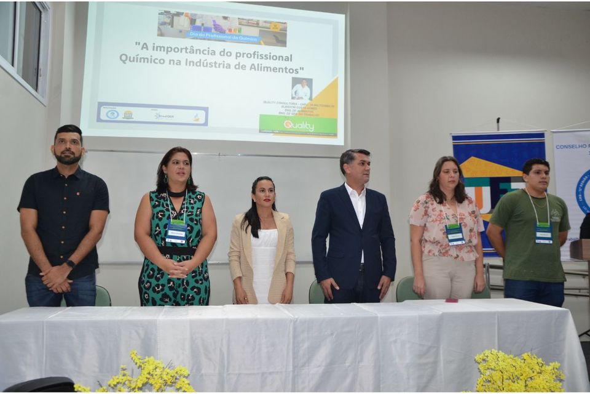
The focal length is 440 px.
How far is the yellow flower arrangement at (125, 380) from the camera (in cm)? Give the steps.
Opposite edges: (74, 387), (193, 388)
Real size ≈ 34.4 cm
Apparent size = sqrt((193 - 74)^2 + (388 - 387)^2) = 119 px
Distance = focal length * real size / apparent size = 440 * 34.4 / 119 = 127.2 cm
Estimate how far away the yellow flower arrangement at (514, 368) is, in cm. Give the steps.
Opposite edges: (478, 371), (561, 371)
Real size ≈ 26.6 cm
Apparent size = 561 - 478 = 83 px
Distance = focal length * real size / apparent size = 440 * 26.6 / 83 = 141.0 cm
